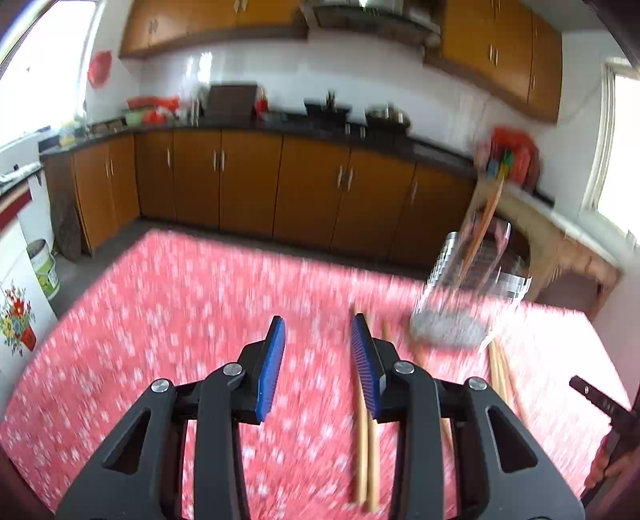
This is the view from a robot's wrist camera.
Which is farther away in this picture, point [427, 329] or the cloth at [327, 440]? Point [427, 329]
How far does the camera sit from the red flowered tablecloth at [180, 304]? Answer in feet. Approximately 1.0 ft
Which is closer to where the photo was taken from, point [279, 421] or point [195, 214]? Point [279, 421]
